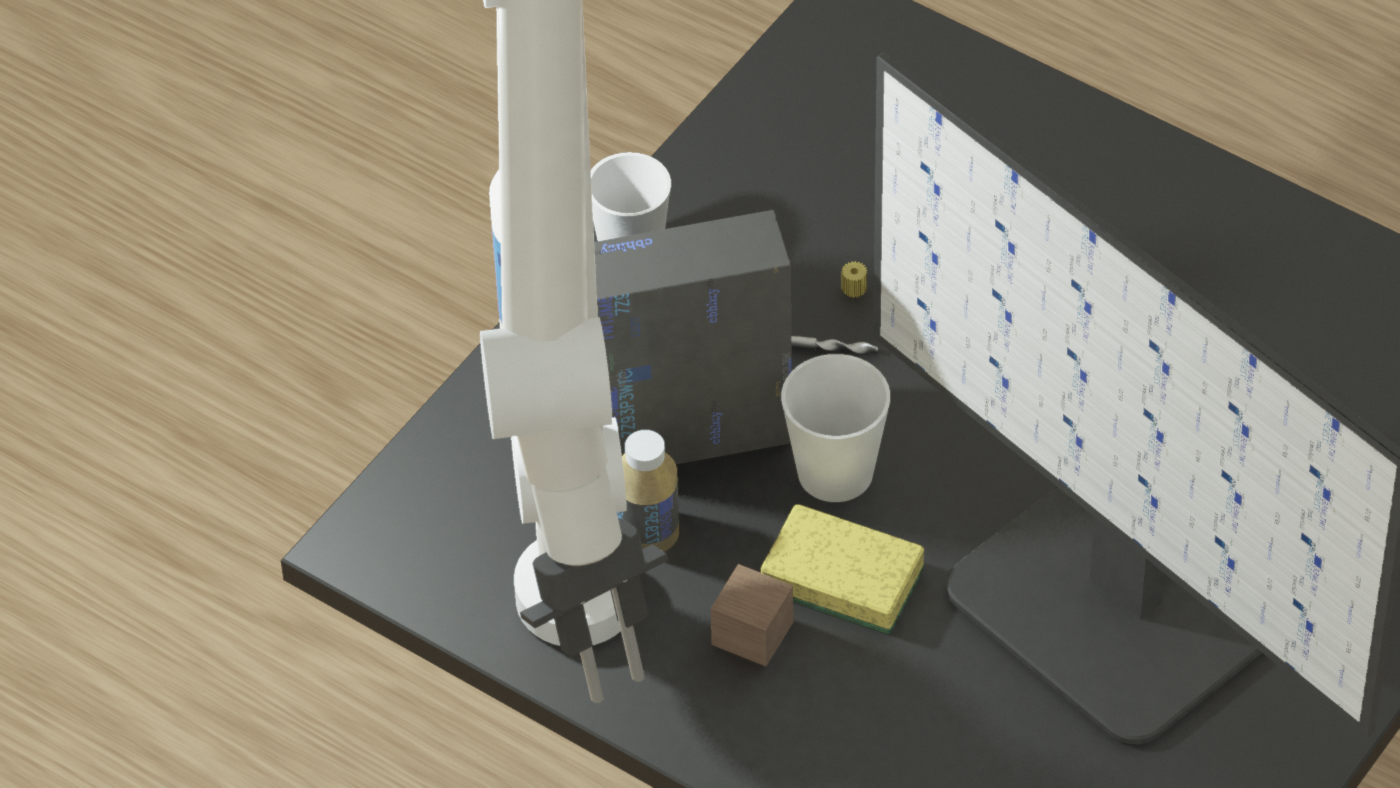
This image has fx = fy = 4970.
The camera is separated from the sponge near 845,568 by 3.85 m.
The cup near 835,423 lies at roughly 3.94 m from the camera.
The photo places pixel 479,581 at a depth of 3.88 m.
The scene depth at pixel 953,394 is 3.84 m.
The camera is separated from pixel 841,643 by 3.84 m.
